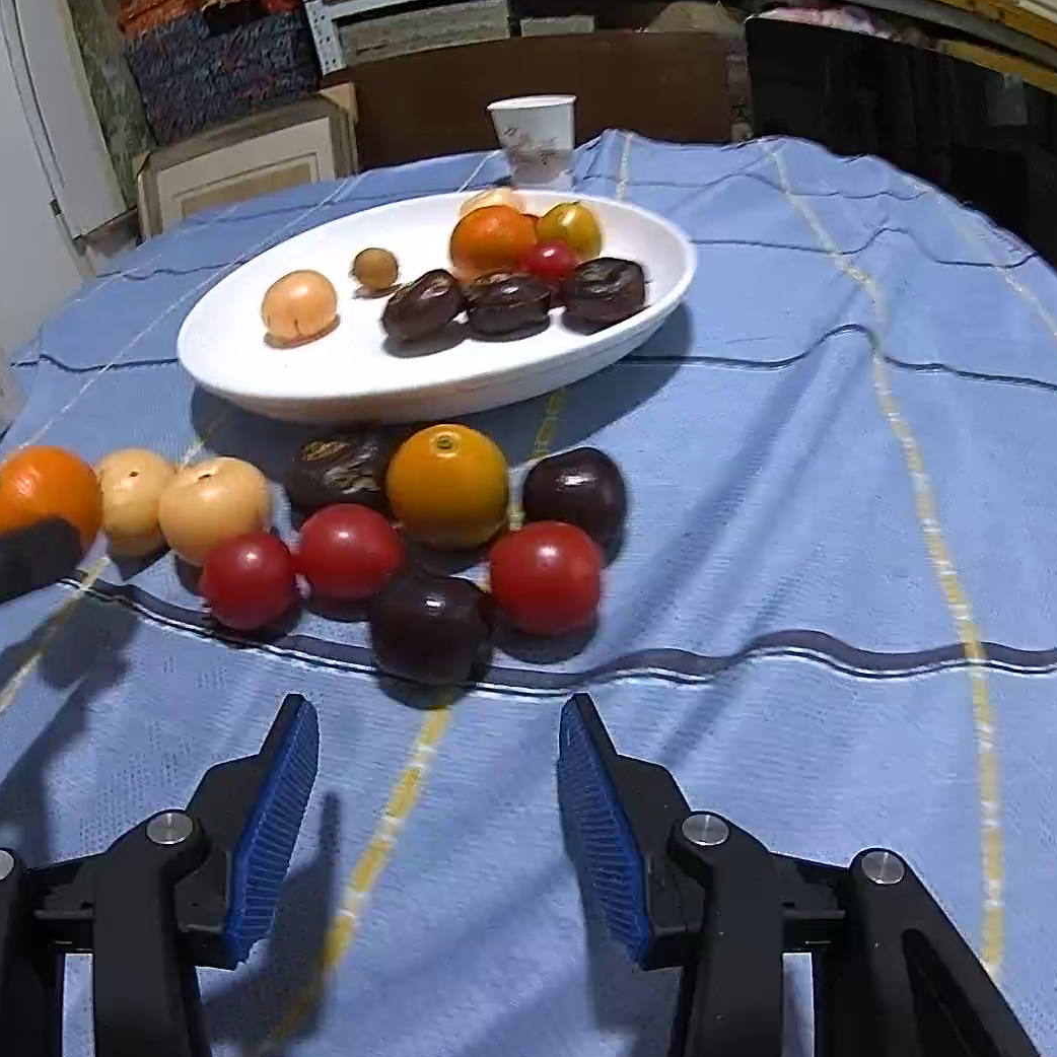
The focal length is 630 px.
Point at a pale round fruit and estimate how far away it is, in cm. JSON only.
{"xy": [214, 499], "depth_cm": 18.9}
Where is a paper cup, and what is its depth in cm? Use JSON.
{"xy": [536, 124], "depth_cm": 42.0}
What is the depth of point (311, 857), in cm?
13.2
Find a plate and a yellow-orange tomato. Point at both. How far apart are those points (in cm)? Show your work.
Plate: at (463, 384), depth ≈ 19.6 cm
Yellow-orange tomato: at (445, 477), depth ≈ 17.3 cm
Difference across the image ≈ 3.3 cm
Depth difference = 19.6 - 17.3 = 2.3 cm
Distance = √(difference across the image² + depth difference²) = √(3.3² + 2.3²) = 4.0 cm
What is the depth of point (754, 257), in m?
0.318
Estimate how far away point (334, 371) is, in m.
0.273
